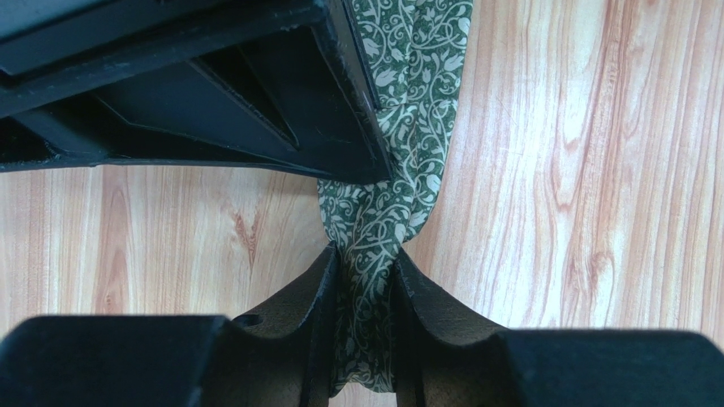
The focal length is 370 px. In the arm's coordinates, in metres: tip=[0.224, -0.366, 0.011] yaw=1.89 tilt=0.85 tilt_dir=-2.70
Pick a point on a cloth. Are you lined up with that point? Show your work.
Cloth: pixel (413, 31)
Where the gripper would land, going straight down: (365, 253)
Gap right in the image ≈ 0.018 m
Gap up in the image ≈ 0.089 m
Image right, in the arm's axes = (cos(yaw), sin(yaw)) = (cos(1.89), sin(1.89)) = (-0.314, 0.949)
Image up, in the arm's axes = (-sin(yaw), cos(yaw)) = (-0.949, -0.314)
Move = gap right × image right + gap up × image up = 0.018 × (-0.314, 0.949) + 0.089 × (-0.949, -0.314) = (-0.090, -0.011) m
Goal = tip + move = (0.224, -0.366) + (-0.090, -0.011) = (0.134, -0.377) m
Length of the move = √((-0.090)² + (-0.011)²) = 0.091 m
Lined up (within 0.02 m)? 0.091 ≥ 0.02, so no
